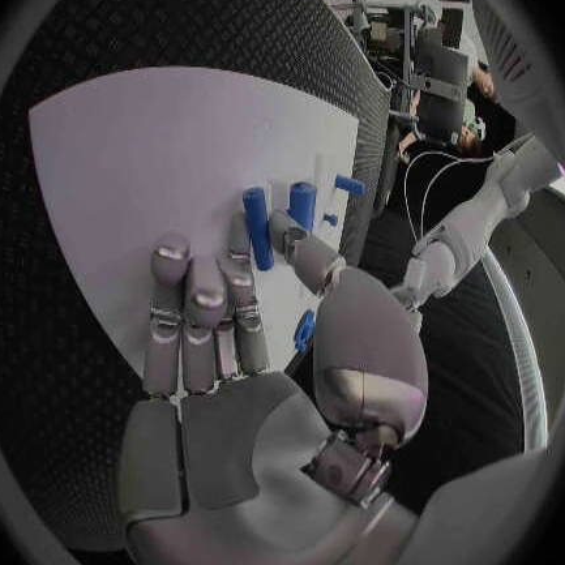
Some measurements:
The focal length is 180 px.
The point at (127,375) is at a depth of 0.09 meters.
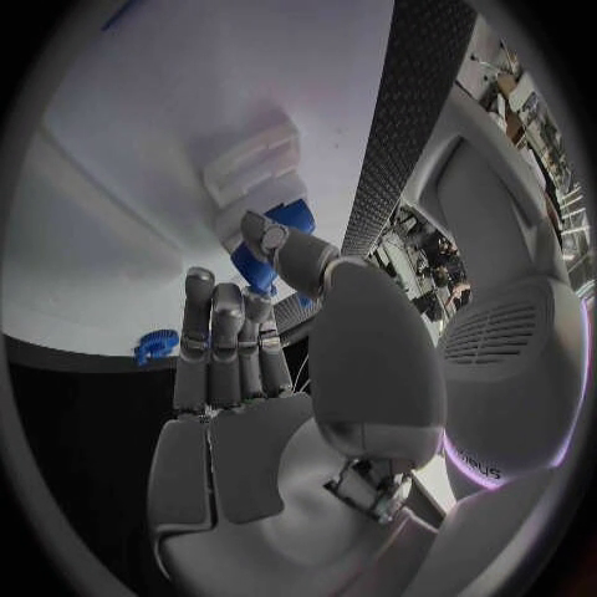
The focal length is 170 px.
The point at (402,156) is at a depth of 0.14 meters.
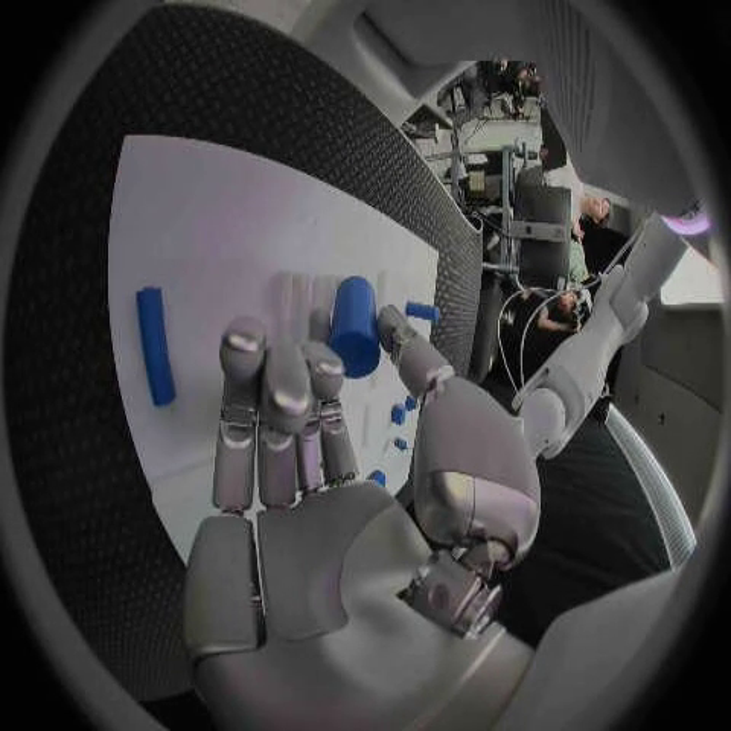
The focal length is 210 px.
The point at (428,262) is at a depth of 0.29 meters.
